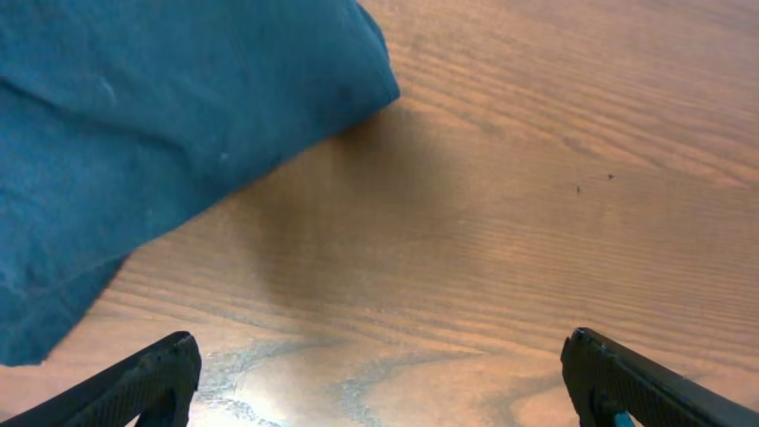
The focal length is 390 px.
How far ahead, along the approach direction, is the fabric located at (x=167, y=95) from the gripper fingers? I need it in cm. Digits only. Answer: 14.6
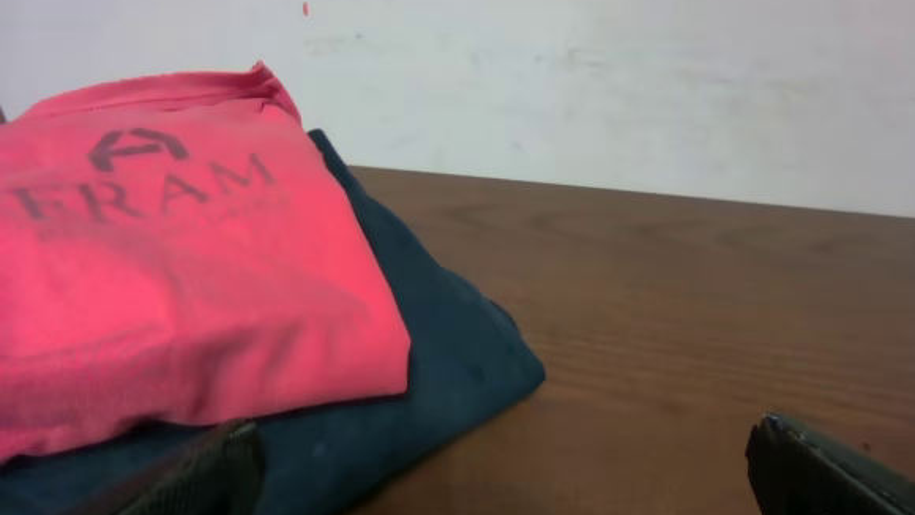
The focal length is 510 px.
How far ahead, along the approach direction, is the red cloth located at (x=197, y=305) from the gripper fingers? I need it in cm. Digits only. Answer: 8.8
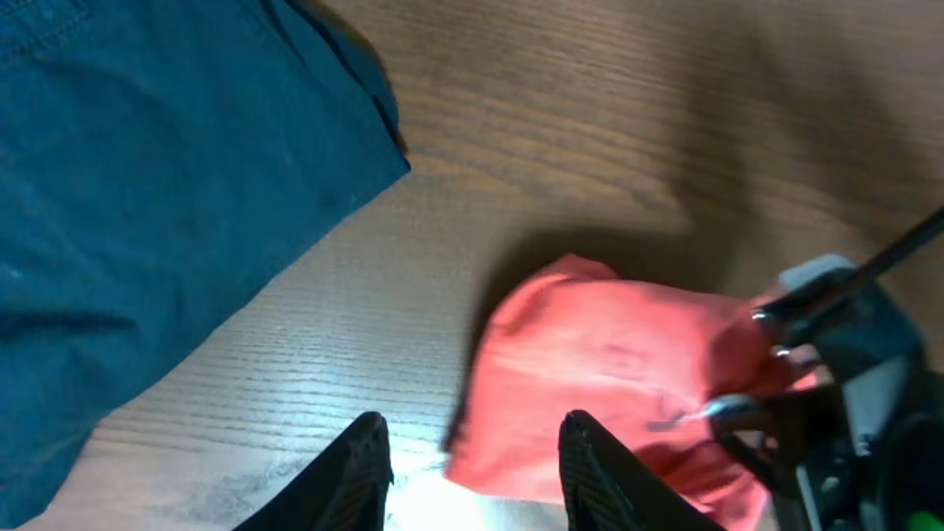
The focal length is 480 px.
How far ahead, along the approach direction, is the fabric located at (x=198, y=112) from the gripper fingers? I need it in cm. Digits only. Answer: 15.4
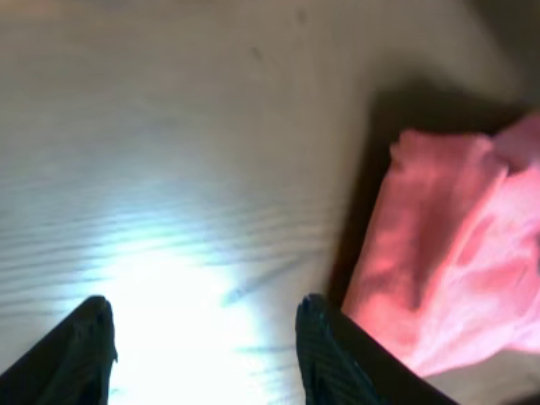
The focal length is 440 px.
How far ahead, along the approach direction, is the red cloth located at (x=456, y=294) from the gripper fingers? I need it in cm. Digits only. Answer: 14.0
